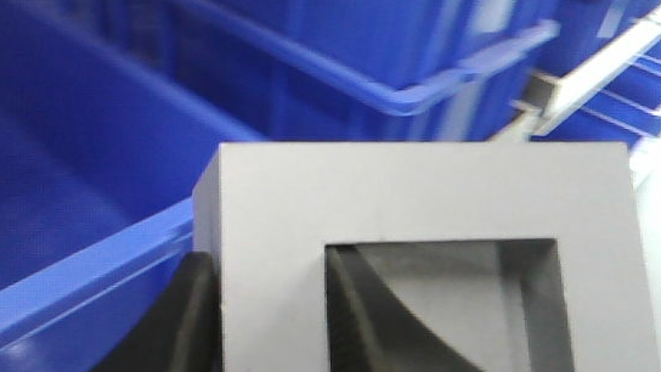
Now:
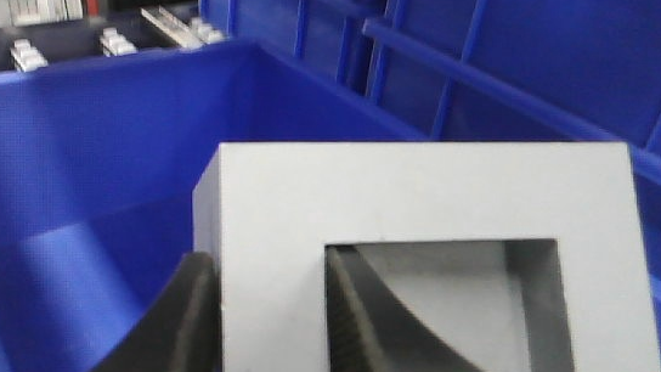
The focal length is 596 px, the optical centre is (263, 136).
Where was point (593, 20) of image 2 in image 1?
out of view
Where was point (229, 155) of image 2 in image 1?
moved
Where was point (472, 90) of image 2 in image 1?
[182, 8]
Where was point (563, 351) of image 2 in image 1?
moved
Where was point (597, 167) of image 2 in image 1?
moved
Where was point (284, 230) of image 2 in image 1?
moved
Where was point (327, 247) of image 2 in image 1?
moved
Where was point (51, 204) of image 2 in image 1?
out of view
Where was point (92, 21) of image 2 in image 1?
out of view
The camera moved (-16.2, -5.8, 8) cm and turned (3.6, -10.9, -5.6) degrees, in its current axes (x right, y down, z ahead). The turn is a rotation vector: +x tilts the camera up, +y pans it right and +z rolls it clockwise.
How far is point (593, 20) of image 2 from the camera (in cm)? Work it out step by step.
Match in image 1: out of view, so can't triangulate
Depth ~ 49.8 cm
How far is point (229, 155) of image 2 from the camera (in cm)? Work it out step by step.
Match in image 1: it moved, so can't triangulate
Depth ~ 11.7 cm
